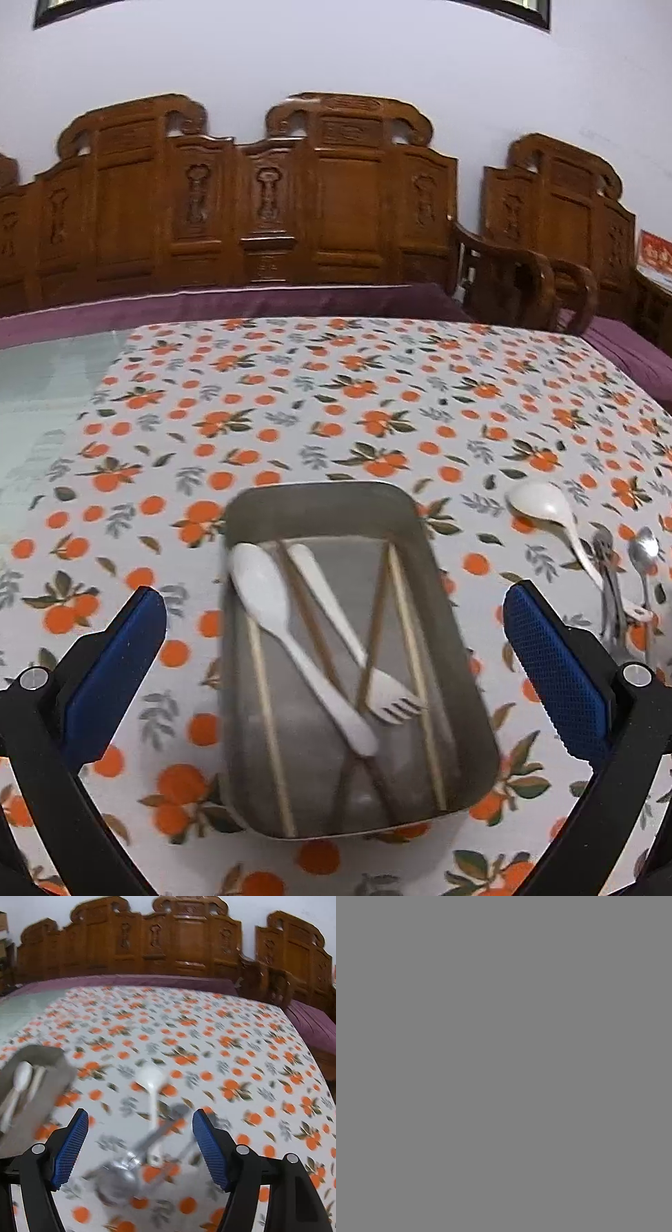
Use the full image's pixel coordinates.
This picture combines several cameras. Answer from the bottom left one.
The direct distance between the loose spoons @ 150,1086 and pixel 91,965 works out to 1342 millimeters.
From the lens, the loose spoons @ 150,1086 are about 279 millimeters away.
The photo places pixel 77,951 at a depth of 1159 millimeters.
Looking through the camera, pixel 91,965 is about 1203 millimeters away.
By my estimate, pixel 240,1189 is 55 millimeters from the camera.
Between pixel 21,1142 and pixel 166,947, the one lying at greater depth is pixel 166,947.
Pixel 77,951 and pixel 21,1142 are 1514 millimeters apart.
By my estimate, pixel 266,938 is 915 millimeters from the camera.
